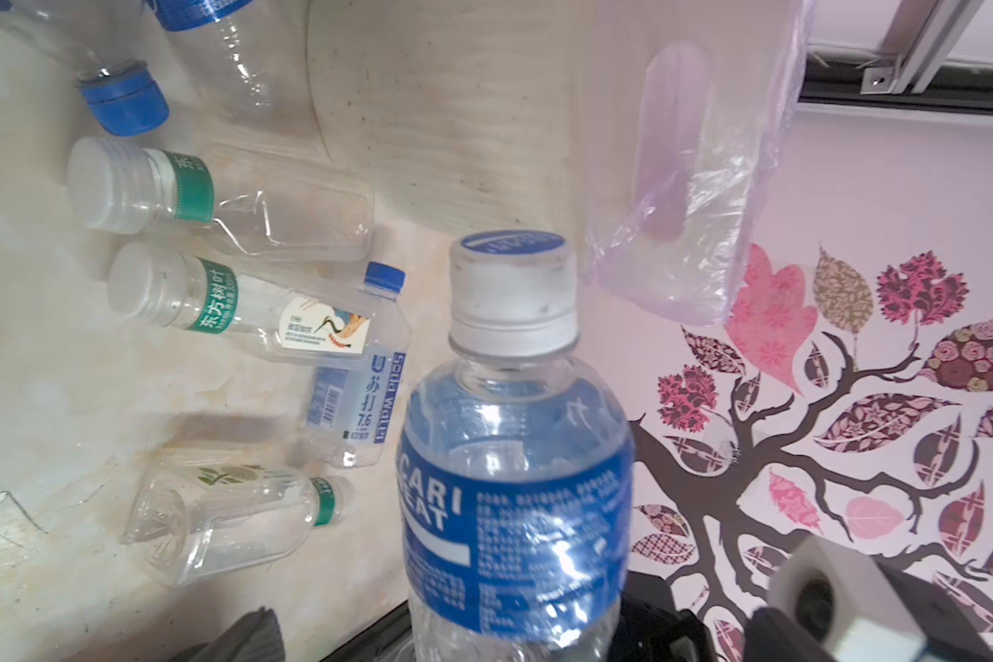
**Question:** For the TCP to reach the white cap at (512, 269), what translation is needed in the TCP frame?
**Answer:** Estimate: 0.2 centimetres to the right, 5.5 centimetres up and 4.2 centimetres forward.

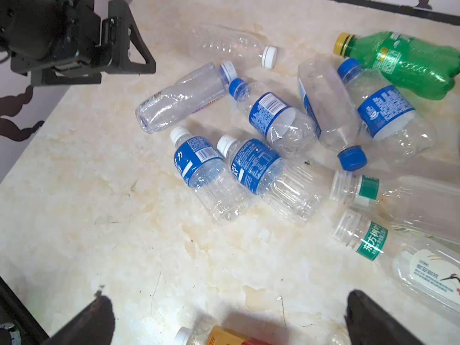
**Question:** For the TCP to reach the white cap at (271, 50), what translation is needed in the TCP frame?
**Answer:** Estimate: 7.6 centimetres to the right, 7.1 centimetres up and 38.2 centimetres forward.

